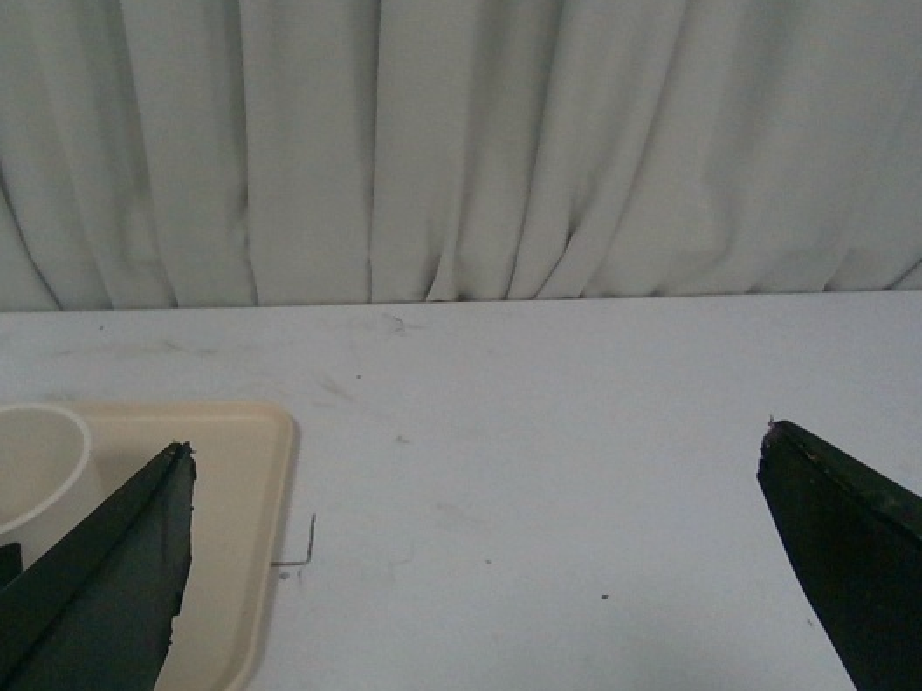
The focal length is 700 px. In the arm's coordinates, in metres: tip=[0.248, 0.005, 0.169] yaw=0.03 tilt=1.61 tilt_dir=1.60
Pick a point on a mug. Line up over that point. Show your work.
Mug: at (4, 475)
Where the gripper would land: below the image
Offset right in the image ≈ -0.233 m
Offset up in the image ≈ 0.216 m
Image right, in the arm's axes = (cos(yaw), sin(yaw)) = (cos(0.03), sin(0.03)) = (1.000, 0.030)
Image up, in the arm's axes = (-sin(yaw), cos(yaw)) = (-0.030, 1.000)
Move = offset right × image right + offset up × image up = -0.233 × (1.000, 0.030) + 0.216 × (-0.030, 1.000) = (-0.239, 0.209) m
New position = tip + move = (0.248, 0.005) + (-0.239, 0.209) = (0.009, 0.214) m
Length of the move = √((-0.239)² + 0.209²) = 0.317 m
Lined up before moving (within 0.02 m)? 0.317 ≥ 0.02, so no
